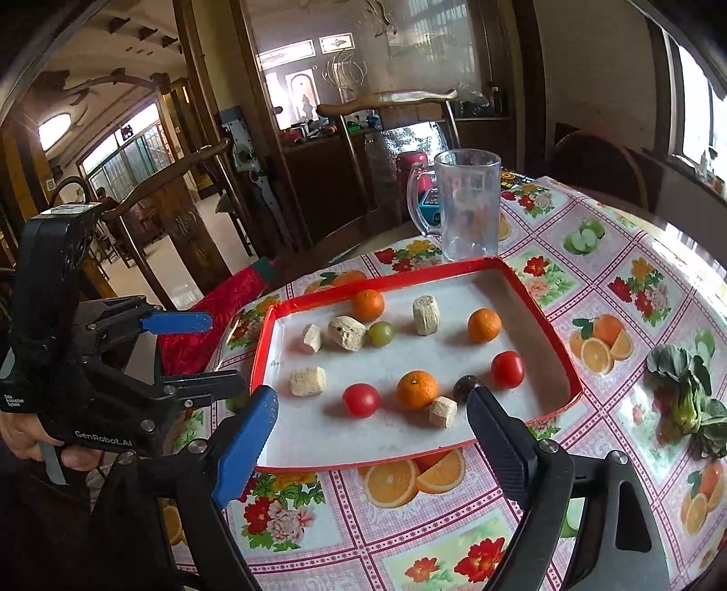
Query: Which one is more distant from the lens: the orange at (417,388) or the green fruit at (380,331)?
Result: Comparing how far the orange at (417,388) and the green fruit at (380,331) are from the camera, the farther is the green fruit.
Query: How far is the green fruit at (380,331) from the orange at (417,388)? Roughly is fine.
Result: The distance of the green fruit at (380,331) from the orange at (417,388) is about 81mm.
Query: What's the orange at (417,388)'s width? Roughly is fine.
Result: To grasp the orange at (417,388), the gripper must open about 35mm.
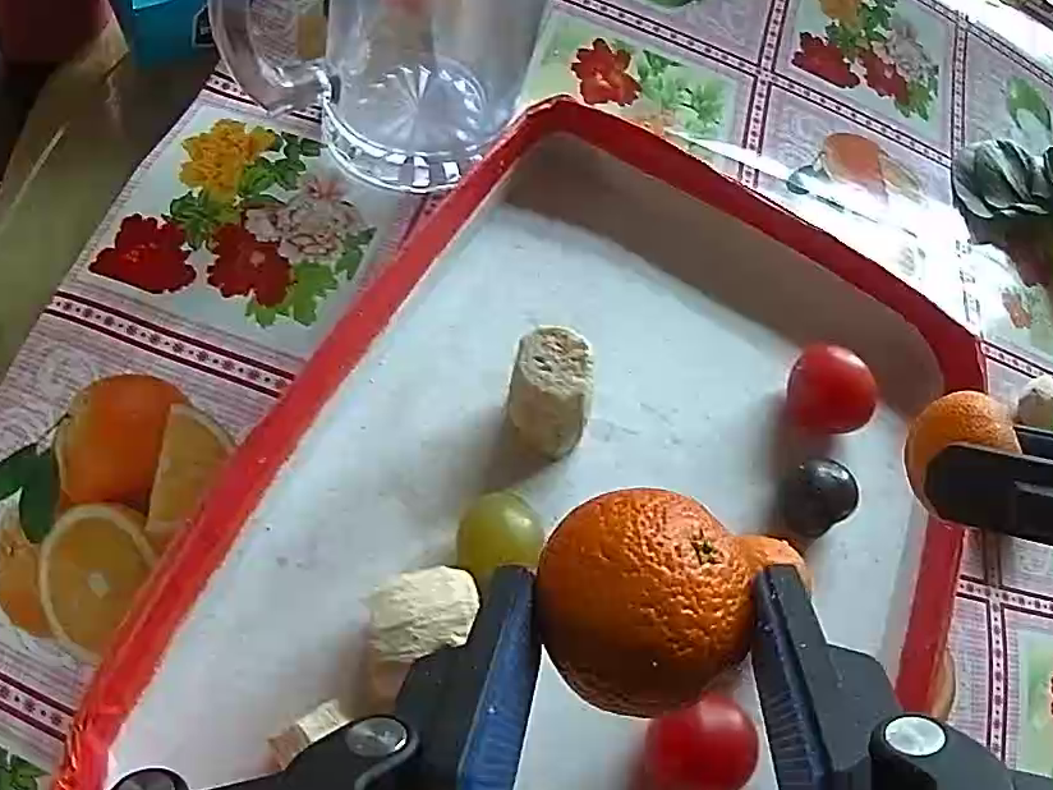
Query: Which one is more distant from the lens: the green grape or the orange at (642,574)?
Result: Comparing how far the green grape and the orange at (642,574) are from the camera, the farther is the green grape.
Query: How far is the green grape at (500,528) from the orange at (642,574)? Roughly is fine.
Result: The distance of the green grape at (500,528) from the orange at (642,574) is about 107mm.
